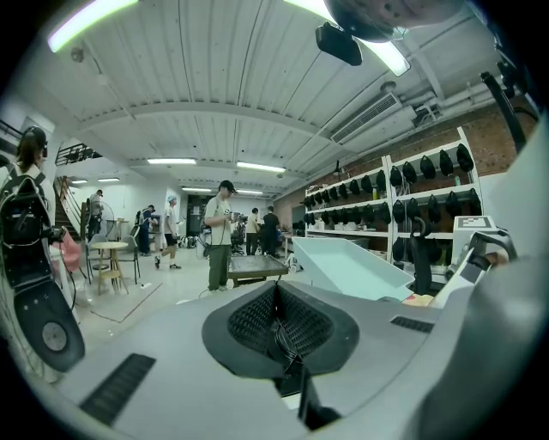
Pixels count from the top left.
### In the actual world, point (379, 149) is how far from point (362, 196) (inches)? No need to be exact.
~42 inches

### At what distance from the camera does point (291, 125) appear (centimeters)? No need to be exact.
It's roughly 204 centimeters from the lens.

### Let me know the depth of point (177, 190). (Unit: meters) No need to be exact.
5.02 meters.

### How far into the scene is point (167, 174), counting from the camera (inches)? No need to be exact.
I'd say 167 inches.

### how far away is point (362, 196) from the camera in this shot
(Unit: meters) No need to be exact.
Point (362, 196) sits about 2.18 meters away.

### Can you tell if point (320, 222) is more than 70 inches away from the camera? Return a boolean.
True

